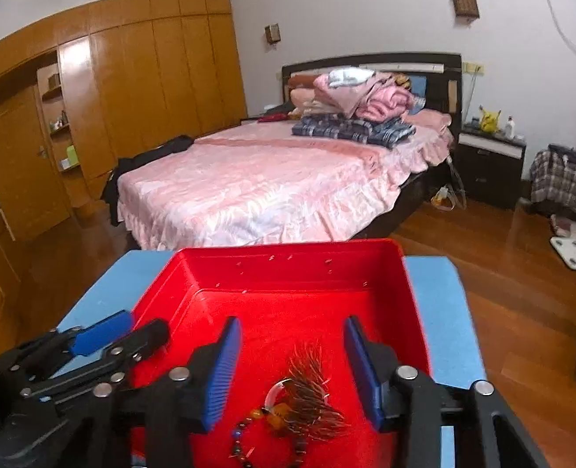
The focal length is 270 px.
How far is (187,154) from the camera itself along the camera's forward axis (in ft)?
4.940

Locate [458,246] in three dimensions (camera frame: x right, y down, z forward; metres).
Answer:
(0.842, 0.048, 1.146)

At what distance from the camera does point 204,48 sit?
2.747 metres

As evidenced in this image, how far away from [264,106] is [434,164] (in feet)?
8.124

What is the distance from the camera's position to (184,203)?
73.6cm

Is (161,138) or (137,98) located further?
(161,138)

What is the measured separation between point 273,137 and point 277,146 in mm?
311

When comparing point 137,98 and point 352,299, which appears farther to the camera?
point 137,98

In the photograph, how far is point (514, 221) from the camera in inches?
49.03

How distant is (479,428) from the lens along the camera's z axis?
0.042 meters

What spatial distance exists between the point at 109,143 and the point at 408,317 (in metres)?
3.210

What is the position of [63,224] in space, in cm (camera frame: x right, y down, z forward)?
(-277.5, -17.4, 249.3)

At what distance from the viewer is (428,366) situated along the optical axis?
133 millimetres

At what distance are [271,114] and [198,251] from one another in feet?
7.703

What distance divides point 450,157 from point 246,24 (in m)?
2.994

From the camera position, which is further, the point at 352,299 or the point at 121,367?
the point at 352,299

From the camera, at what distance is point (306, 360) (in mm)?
228

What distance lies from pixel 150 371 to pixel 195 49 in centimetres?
363.2

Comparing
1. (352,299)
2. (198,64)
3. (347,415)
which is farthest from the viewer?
(198,64)

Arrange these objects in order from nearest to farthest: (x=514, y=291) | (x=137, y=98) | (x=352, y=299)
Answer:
1. (x=352, y=299)
2. (x=514, y=291)
3. (x=137, y=98)

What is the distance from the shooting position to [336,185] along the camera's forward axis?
0.908m

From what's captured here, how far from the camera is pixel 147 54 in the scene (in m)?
2.295

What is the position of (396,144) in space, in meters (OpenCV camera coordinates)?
(0.514, -0.431, 1.165)
